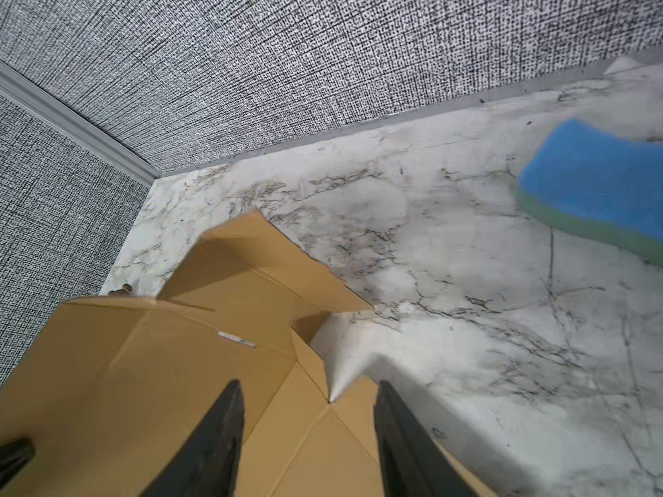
Input: From the wrist cam's point of view, where is the sponge relative to the gripper's aim, horizontally and vertically? (in millimeters) A rough figure will do. Spell it out.
Output: One hundred ninety-four millimetres right / thirty-four millimetres up.
Input: From the wrist cam's point of view, where is the green underside relative to the gripper's aim, horizontally and vertically? (in millimeters) A rough figure will do. Spell it out.
Output: One hundred ninety-four millimetres right / ten millimetres up.
Input: Report the distance the green underside lies ahead of the fingertips along the gripper's heading. (in millimeters) A rough figure will do. Spell it out.
Output: Ninety-one millimetres.
Input: How far forward is the sponge, measured from the fingertips along where the gripper points? (in millimeters) A rough figure will do. Spell it out.
Output: Ninety-four millimetres.
